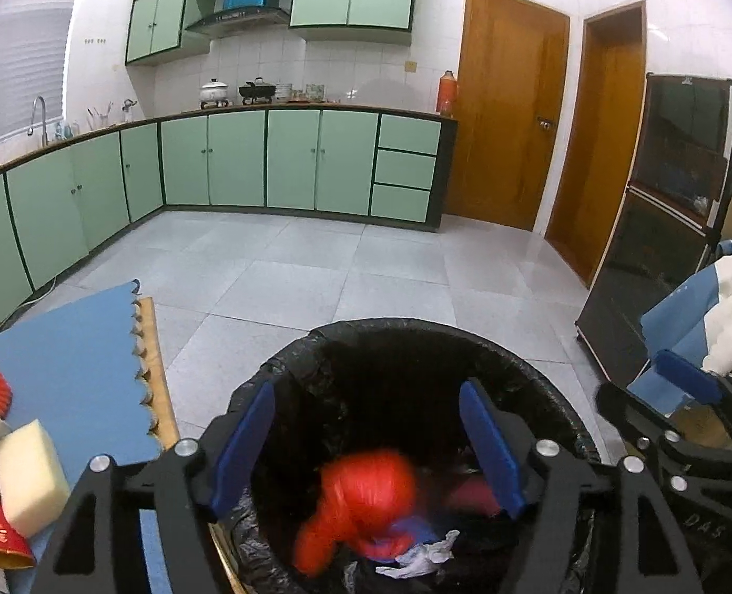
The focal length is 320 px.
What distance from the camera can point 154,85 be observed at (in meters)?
2.072

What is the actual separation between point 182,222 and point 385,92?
177.2cm

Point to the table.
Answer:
[77,349]

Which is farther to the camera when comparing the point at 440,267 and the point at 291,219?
the point at 291,219

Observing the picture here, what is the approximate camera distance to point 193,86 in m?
2.107

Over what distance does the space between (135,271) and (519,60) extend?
9.812 feet

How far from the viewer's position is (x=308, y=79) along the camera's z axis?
2079mm

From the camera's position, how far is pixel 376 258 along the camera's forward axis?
1691 mm

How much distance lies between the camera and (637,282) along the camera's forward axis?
879 mm

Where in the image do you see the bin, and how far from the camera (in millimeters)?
(539,375), 309 millimeters

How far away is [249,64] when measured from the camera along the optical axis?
2014 millimetres

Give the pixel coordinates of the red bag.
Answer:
(361, 499)

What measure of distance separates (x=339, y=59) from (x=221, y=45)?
3.517ft

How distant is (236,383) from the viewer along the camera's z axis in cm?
90.1

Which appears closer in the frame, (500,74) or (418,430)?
(418,430)

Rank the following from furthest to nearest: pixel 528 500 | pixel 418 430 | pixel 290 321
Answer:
pixel 290 321 > pixel 418 430 > pixel 528 500

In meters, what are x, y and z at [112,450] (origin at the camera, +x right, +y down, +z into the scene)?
(-0.214, 0.128, 0.186)

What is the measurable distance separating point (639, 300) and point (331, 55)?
8.229 ft

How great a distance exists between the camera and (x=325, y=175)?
1.967 metres

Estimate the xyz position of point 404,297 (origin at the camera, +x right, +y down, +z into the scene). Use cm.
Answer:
(16.7, 0.2, 139.3)
